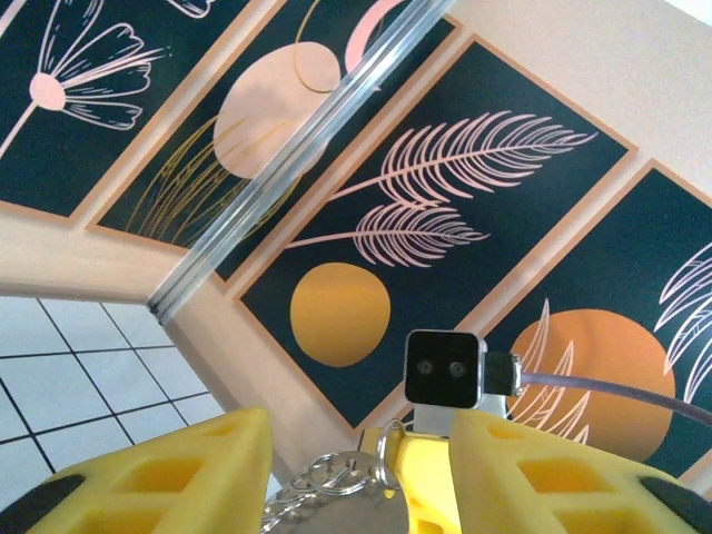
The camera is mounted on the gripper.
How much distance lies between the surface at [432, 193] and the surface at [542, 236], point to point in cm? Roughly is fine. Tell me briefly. About 19 cm, straight-line.
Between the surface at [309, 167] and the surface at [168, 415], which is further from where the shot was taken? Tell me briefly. Probably the surface at [309, 167].
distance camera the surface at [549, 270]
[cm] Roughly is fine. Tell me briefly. Its depth is about 67 cm.
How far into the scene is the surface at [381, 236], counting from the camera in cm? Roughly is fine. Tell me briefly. Maybe 75 cm.
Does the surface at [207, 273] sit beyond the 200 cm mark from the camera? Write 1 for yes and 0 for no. 0
